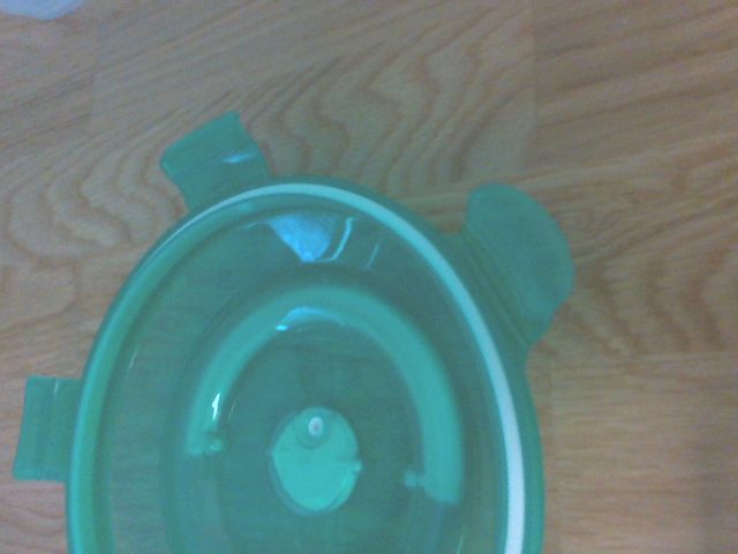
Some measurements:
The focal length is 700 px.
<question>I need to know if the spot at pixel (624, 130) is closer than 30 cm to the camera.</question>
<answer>Yes.</answer>
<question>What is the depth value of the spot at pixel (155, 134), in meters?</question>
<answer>~0.275 m.</answer>
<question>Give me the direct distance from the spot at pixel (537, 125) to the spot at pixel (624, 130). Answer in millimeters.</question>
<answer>~23 mm.</answer>
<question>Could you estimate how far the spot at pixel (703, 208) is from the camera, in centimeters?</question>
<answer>~16.6 cm.</answer>
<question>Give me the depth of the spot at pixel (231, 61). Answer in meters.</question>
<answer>~0.257 m.</answer>
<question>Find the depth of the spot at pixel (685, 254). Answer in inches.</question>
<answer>~6.5 in.</answer>
